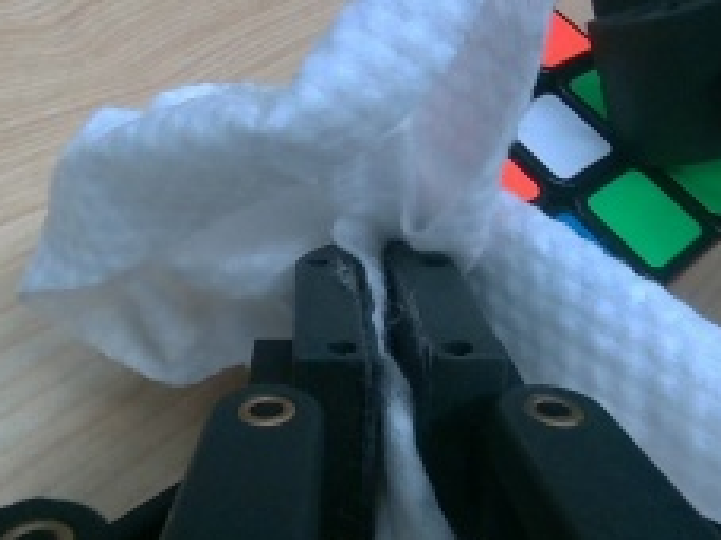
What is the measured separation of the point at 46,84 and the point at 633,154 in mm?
134

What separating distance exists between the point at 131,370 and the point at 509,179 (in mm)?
78

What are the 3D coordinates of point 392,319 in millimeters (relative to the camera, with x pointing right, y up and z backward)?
(4, -6, -89)

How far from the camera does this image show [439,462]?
0.248 feet

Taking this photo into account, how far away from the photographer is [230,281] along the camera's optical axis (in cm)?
9.8

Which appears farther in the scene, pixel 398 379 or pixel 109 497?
pixel 109 497

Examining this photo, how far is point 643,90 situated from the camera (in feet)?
0.341

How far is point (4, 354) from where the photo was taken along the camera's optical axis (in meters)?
0.125

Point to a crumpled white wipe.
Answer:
(268, 201)

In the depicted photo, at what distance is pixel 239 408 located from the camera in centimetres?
6.8

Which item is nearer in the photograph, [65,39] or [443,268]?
[443,268]

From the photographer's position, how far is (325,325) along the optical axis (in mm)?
78

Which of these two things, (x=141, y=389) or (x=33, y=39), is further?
(x=33, y=39)

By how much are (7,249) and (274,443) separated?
101mm

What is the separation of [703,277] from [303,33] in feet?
0.416

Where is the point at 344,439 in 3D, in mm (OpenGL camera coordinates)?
(-2, -18, -74)

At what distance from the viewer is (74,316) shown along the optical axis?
105mm

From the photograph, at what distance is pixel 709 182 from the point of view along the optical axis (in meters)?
0.111
